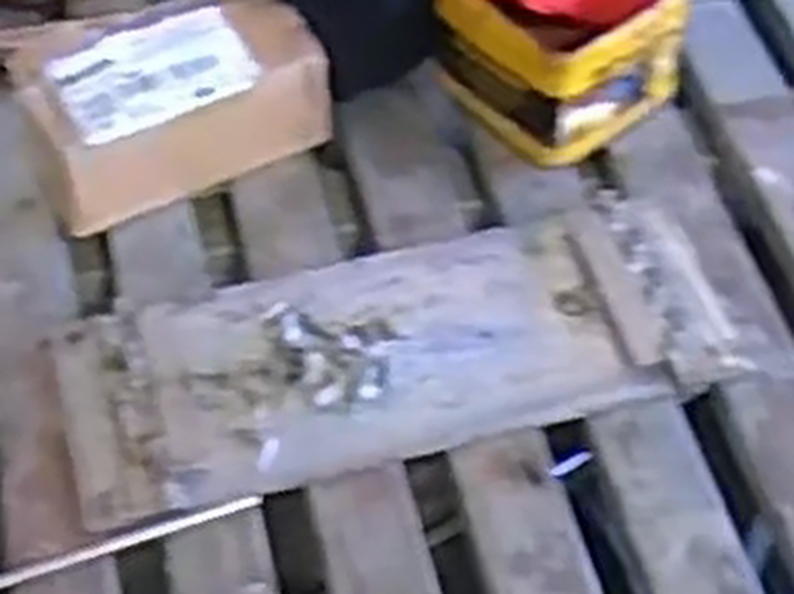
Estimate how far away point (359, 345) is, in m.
0.820
